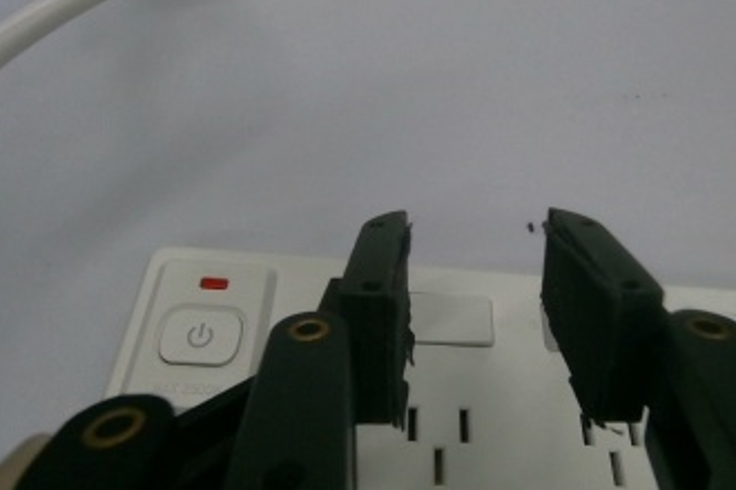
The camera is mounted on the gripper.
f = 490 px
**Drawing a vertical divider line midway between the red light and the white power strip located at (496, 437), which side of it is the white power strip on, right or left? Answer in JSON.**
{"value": "right"}

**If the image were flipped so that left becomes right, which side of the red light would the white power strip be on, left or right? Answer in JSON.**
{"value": "left"}

